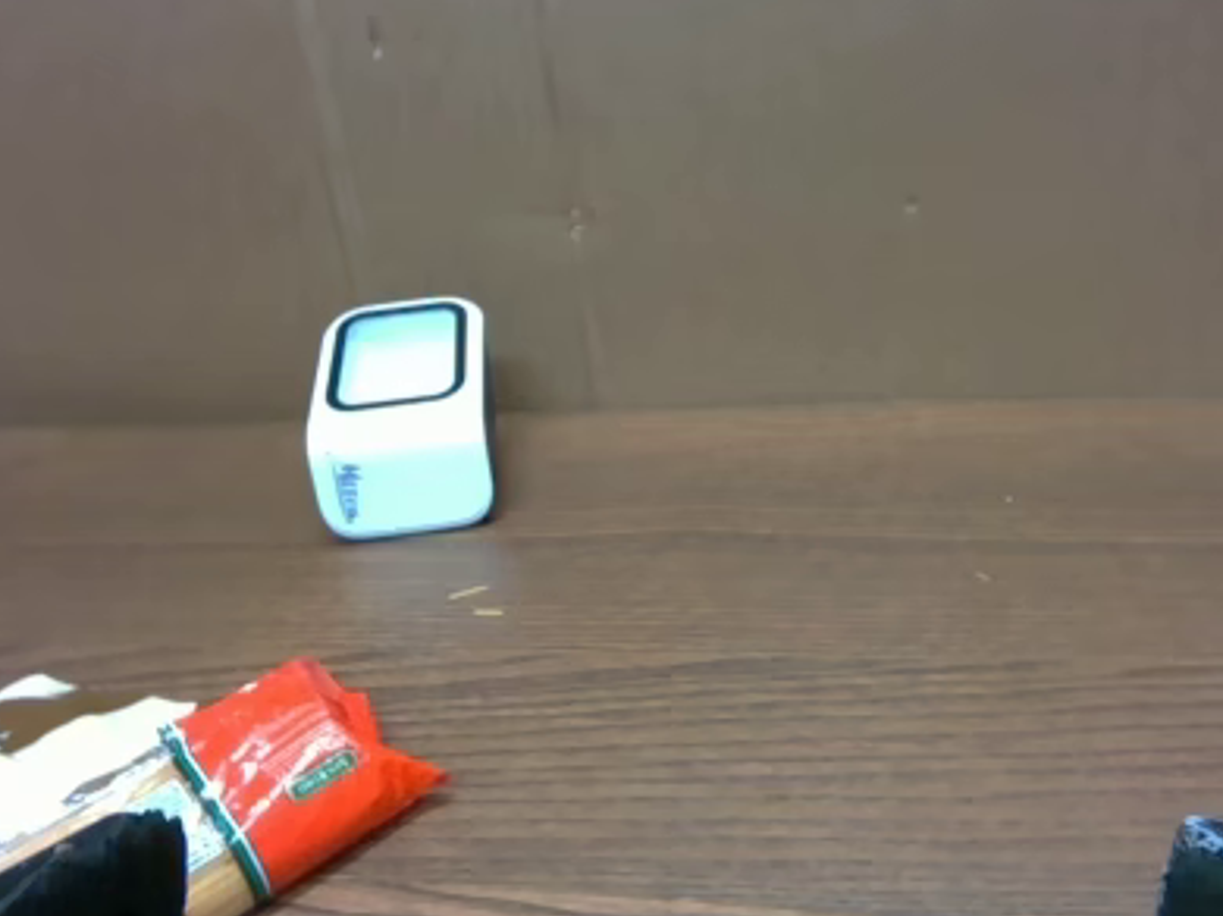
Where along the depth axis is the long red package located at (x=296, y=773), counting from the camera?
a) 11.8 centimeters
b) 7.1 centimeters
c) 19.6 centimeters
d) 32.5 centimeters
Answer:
d
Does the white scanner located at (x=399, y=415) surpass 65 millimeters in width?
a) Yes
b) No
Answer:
a
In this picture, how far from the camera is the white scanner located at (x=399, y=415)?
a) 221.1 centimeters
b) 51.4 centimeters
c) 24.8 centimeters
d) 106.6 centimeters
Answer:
b
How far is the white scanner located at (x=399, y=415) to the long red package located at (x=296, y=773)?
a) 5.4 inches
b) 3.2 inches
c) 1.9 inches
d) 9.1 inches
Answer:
d
